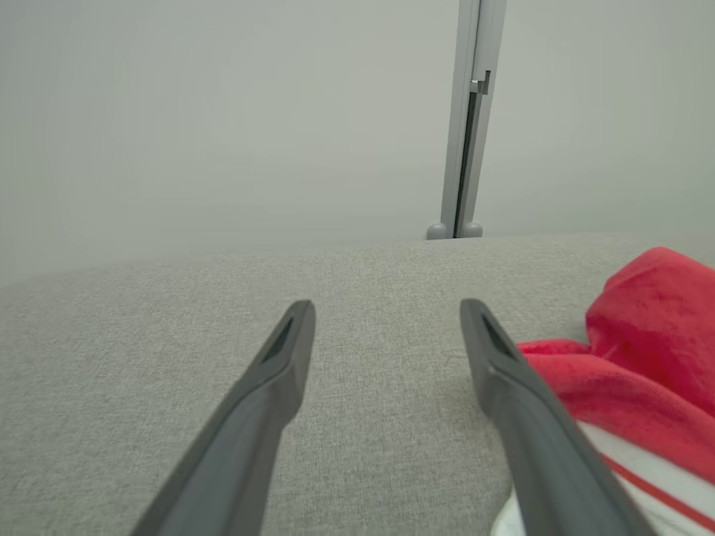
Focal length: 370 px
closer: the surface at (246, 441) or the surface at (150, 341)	The surface at (246, 441).
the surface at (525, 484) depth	60 mm.
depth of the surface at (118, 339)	263 mm.
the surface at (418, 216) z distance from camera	706 mm.
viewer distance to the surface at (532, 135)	630 mm.
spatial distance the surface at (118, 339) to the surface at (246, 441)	245 mm.
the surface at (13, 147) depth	610 mm.
